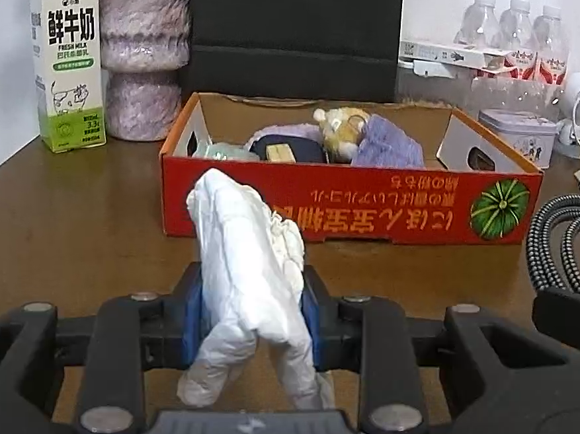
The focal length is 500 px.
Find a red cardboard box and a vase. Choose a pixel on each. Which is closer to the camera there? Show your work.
Red cardboard box: pixel (477, 189), depth ~ 37.9 cm
Vase: pixel (147, 25), depth ~ 56.5 cm
Compare the depths: 37.9 < 56.5
Closer to the camera: red cardboard box
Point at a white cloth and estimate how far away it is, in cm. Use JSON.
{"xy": [249, 249], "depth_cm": 11.8}
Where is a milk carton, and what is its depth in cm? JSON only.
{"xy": [65, 25], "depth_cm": 53.4}
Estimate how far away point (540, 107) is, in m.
0.66
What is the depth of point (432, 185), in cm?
37.7
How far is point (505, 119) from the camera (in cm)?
59.0
